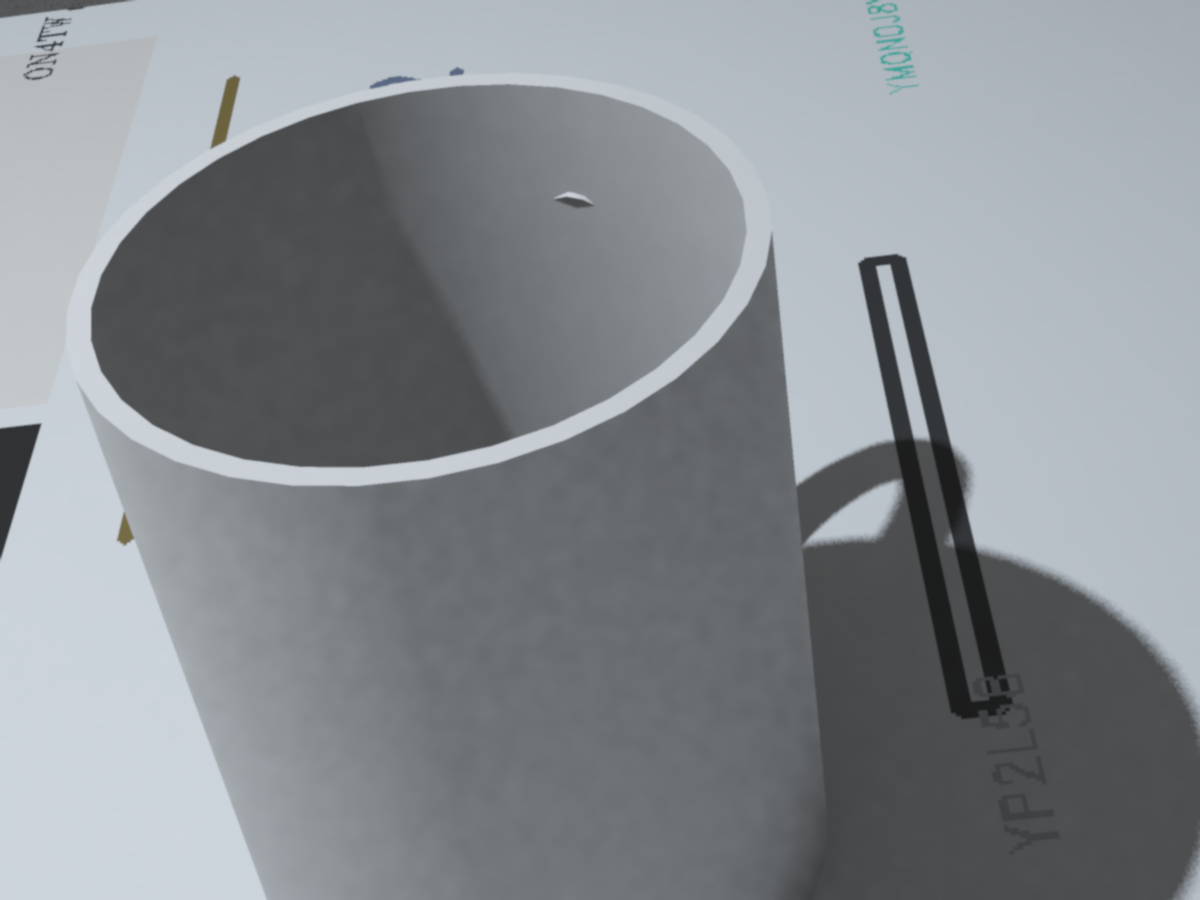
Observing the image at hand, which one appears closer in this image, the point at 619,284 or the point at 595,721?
the point at 595,721

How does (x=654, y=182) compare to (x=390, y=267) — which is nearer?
(x=654, y=182)

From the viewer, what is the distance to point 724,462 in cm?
24.2

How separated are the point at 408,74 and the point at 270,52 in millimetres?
42

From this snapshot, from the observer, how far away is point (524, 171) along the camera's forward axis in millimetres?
292

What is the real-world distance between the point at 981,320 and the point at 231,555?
0.21 m

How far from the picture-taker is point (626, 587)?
0.24 metres

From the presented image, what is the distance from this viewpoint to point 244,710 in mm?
256

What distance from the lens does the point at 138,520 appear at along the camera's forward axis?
9.73 inches

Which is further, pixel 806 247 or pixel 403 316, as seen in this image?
pixel 806 247

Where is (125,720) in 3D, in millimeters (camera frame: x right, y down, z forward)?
(-80, 46, 353)

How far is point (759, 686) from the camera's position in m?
0.27

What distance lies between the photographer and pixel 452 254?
0.30 m

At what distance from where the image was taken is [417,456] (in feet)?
1.06

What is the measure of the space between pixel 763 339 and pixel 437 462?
0.04m

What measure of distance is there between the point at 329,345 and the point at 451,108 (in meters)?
0.04

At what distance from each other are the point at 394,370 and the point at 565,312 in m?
0.03

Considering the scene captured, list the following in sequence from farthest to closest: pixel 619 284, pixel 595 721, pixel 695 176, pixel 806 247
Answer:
1. pixel 806 247
2. pixel 619 284
3. pixel 695 176
4. pixel 595 721

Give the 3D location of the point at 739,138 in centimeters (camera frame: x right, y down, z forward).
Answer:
(3.2, -7.1, 47.2)

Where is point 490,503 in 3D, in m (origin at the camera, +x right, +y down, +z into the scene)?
(-0.012, 0.006, 0.224)

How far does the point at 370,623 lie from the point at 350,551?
0.01 metres

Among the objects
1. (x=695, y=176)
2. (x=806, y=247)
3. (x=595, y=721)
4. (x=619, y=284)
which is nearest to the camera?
(x=595, y=721)

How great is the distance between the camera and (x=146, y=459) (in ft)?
0.76
